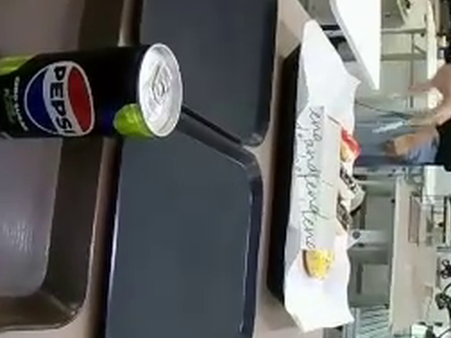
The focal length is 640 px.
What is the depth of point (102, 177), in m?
0.497
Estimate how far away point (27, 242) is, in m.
0.409
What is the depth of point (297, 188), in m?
0.886
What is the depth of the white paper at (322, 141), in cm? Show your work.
Real size ≈ 46.4 cm
Edges: (317, 328), (326, 39)
Apparent size = √((326 − 317)² + (328 − 39)²) = 289 px
Depth = focal length × real size / apparent size = 640 × 46.4 / 289 = 102.8 cm
